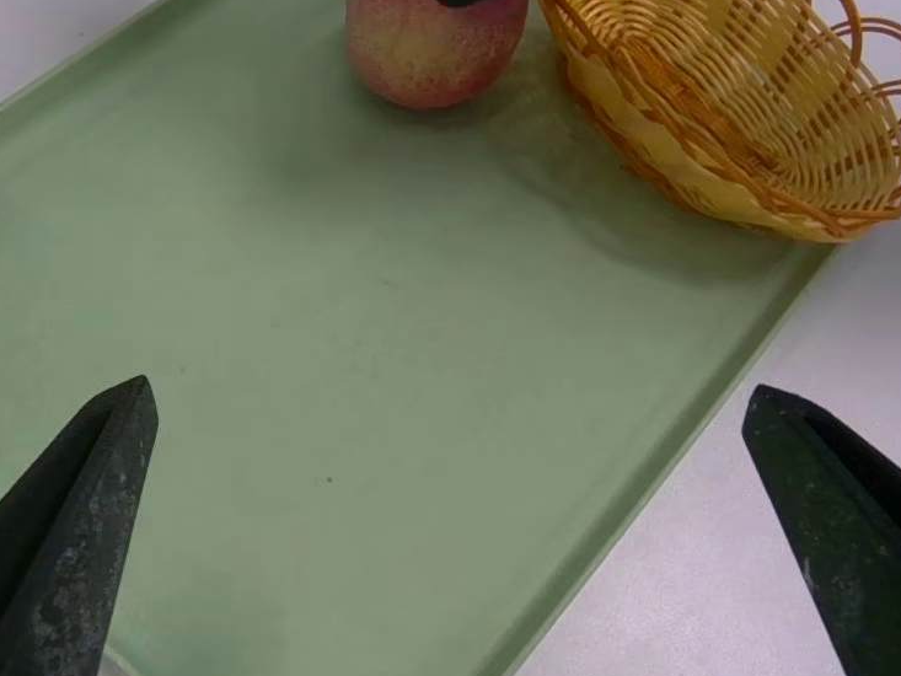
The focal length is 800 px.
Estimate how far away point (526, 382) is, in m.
0.295
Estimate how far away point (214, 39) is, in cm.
32.3
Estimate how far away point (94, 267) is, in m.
0.284
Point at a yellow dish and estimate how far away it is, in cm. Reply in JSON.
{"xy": [744, 107], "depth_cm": 33.5}
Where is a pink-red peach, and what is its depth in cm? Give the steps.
Location: (432, 47)
Opposite edges: (348, 47), (516, 47)
Span in the image = 516 - 348 = 168 px
True span ~ 6.3 cm
Distance = focal length * true span / span in the image = 800 * 6.3 / 168 = 30.0 cm
